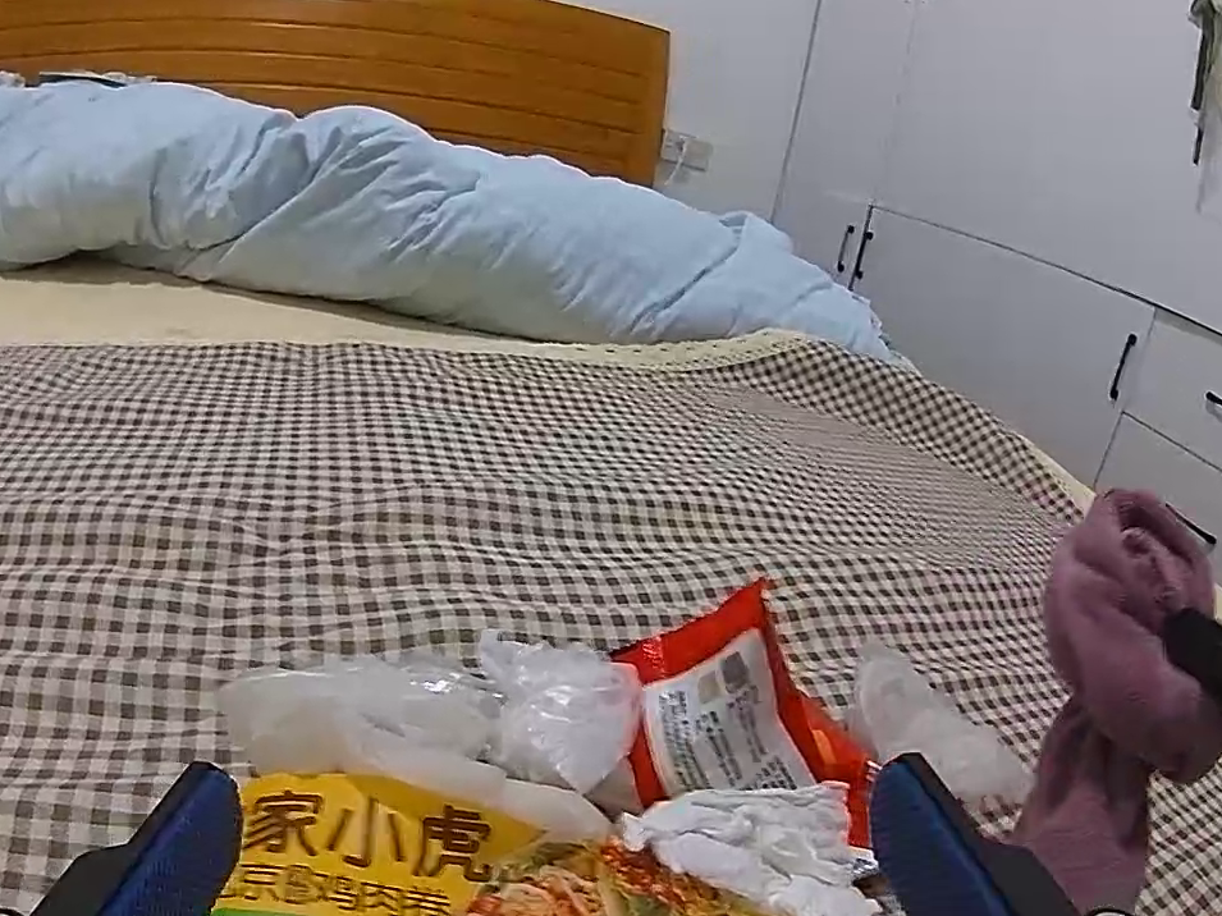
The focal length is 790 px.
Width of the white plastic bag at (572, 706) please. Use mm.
41 millimetres
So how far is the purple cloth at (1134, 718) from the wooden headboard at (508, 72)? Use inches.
74.6 inches
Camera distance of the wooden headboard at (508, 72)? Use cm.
163.0 centimetres
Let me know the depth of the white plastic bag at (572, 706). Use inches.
9.1 inches
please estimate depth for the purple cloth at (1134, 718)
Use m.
0.172 metres
